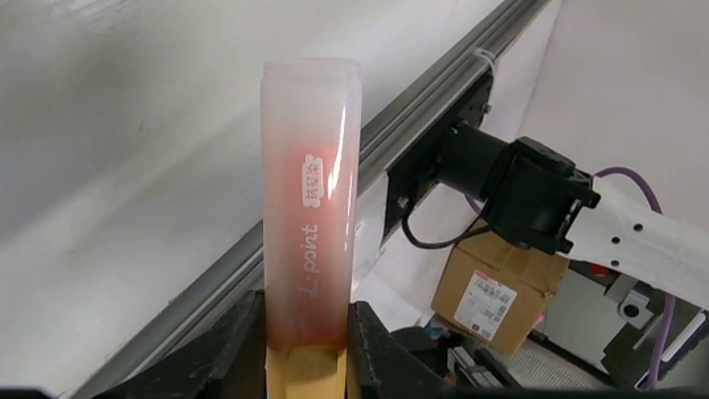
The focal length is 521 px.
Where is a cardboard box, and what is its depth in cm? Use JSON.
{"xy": [499, 291], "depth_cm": 83.4}
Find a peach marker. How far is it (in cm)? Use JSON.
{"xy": [312, 230], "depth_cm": 12.9}
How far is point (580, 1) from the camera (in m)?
0.63
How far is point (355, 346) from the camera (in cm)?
10.8
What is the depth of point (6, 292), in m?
0.20
